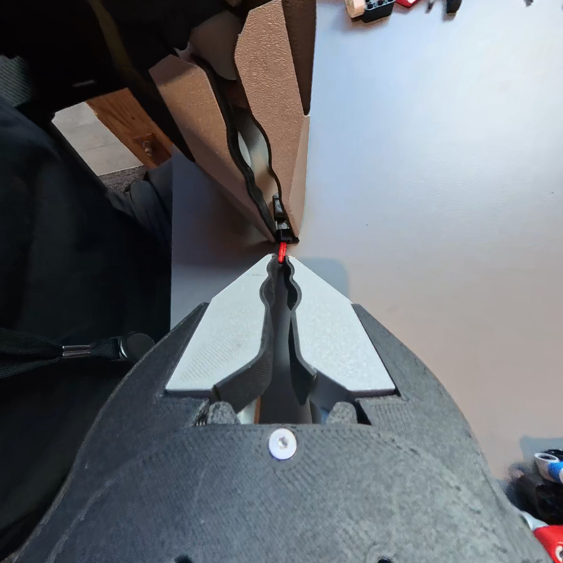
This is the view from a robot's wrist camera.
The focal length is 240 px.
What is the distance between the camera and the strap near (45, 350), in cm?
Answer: The depth is 13.4 centimeters.
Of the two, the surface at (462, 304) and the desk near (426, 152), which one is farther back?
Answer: The desk near (426, 152) is farther.
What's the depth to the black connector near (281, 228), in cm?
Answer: Somewhere near 15.4 centimeters.
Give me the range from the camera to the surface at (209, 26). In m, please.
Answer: Somewhere near 0.109 meters.
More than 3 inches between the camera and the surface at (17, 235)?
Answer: yep
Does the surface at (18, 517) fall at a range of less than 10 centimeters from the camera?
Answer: nope
